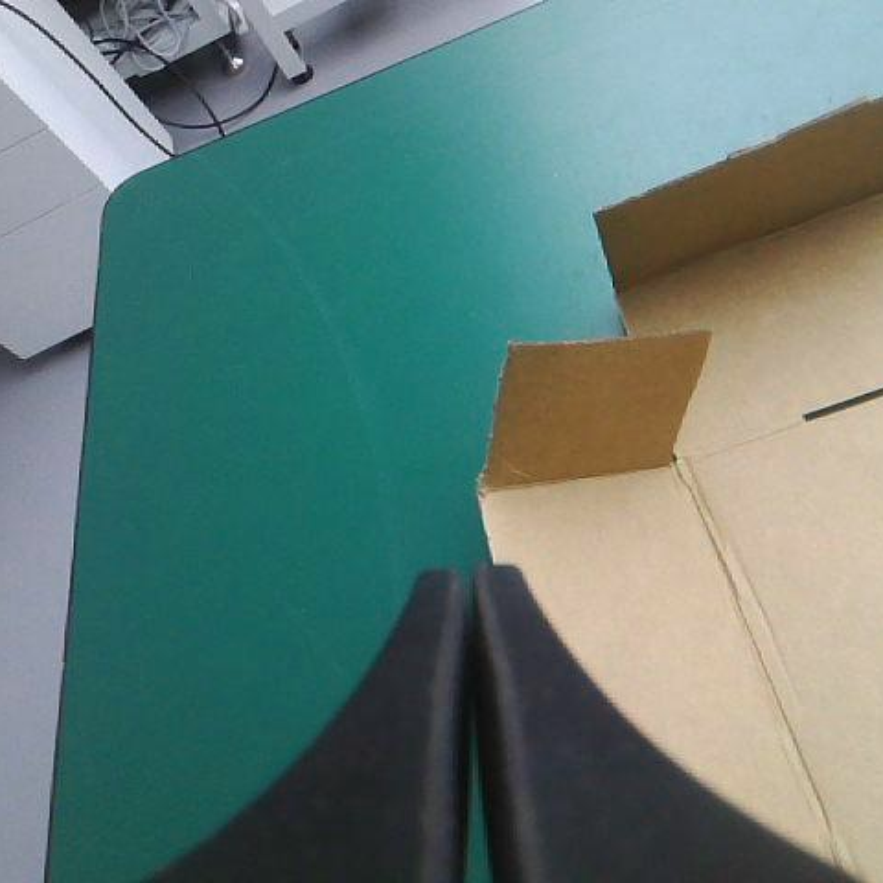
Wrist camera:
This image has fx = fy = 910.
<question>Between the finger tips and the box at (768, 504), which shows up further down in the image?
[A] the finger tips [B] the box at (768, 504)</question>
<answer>[A] the finger tips</answer>
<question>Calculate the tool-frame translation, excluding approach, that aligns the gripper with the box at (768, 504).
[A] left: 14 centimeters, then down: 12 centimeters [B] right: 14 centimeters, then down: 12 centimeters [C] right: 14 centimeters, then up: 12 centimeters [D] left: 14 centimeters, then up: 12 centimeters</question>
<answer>[B] right: 14 centimeters, then down: 12 centimeters</answer>
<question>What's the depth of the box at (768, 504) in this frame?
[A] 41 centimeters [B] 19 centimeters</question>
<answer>[A] 41 centimeters</answer>
